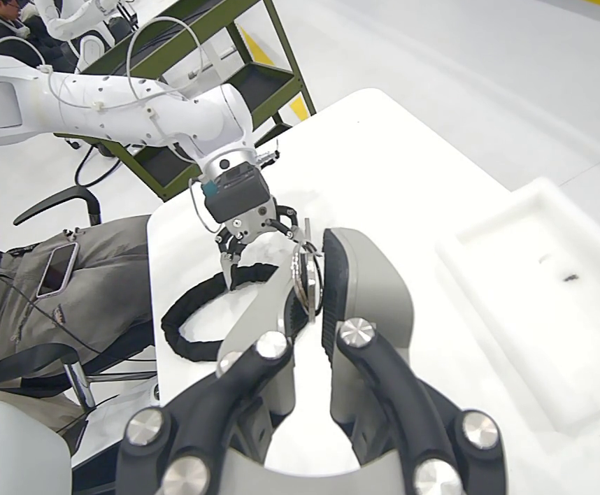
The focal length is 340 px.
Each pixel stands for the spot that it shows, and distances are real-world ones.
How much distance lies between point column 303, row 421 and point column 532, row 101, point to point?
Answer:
Measured point to point, point column 303, row 421 and point column 532, row 101 are 160.0 cm apart.
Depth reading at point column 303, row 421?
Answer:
Point column 303, row 421 lies at roughly 40.4 cm from the camera.
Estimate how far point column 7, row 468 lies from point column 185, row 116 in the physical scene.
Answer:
The real-world distance between point column 185, row 116 and point column 7, row 468 is approximately 48.5 cm.
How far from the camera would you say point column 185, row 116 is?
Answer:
The camera is separated from point column 185, row 116 by 43.1 cm.
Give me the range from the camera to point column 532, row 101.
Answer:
Point column 532, row 101 is at a depth of 132.8 cm.
